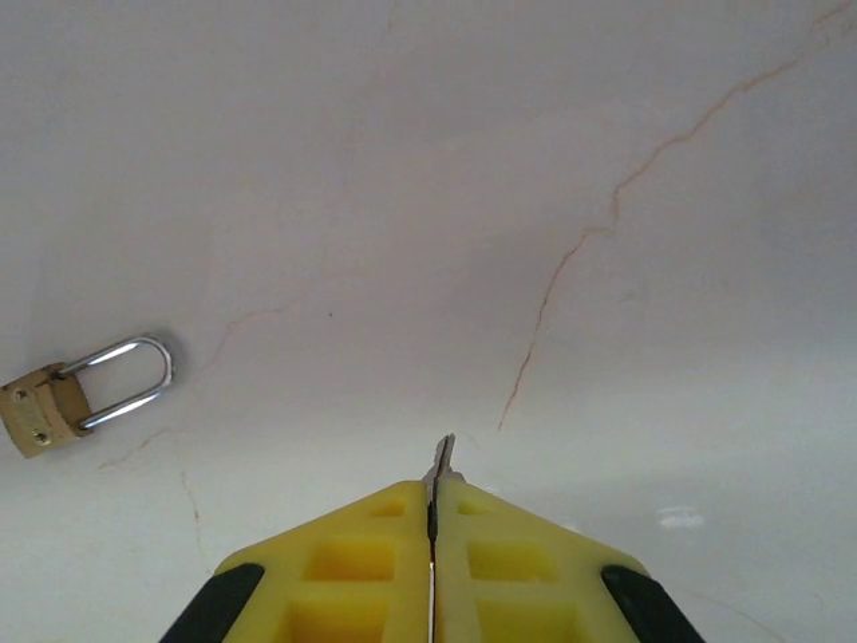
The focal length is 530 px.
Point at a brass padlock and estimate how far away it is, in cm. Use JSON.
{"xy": [46, 411], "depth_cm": 19.3}
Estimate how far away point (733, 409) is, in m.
0.169
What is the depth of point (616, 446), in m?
0.176
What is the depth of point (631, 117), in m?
0.164
